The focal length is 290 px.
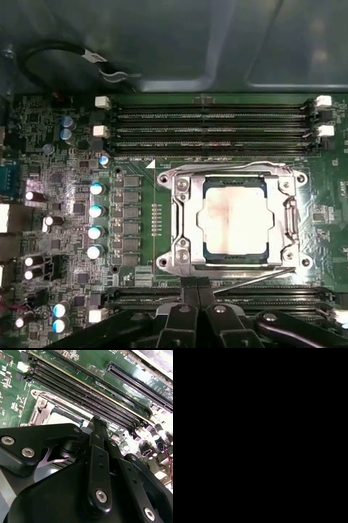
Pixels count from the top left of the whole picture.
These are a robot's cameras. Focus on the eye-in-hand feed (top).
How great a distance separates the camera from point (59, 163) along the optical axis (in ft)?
0.663

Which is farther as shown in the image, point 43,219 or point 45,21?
point 43,219

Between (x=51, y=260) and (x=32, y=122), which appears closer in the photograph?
(x=51, y=260)

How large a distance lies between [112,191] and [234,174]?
0.274 feet

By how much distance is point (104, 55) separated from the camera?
170 millimetres

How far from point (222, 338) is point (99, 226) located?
0.408 feet

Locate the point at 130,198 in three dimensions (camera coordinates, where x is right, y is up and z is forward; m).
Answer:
(-0.029, -0.016, 0.190)

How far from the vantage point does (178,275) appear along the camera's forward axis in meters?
0.187

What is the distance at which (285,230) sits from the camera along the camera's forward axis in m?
0.185

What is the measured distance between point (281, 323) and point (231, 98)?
0.488 feet

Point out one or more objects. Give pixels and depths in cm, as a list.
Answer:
- cpu (235, 218): 18.5 cm

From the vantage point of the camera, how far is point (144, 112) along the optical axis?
20.2cm

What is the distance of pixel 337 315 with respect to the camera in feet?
0.546

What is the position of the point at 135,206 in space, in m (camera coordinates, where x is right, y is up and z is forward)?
(-0.026, -0.022, 0.191)

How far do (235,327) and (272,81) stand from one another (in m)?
0.159

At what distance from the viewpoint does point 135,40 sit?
0.155 m

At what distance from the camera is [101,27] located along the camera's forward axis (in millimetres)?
145

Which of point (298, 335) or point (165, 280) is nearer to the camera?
point (298, 335)
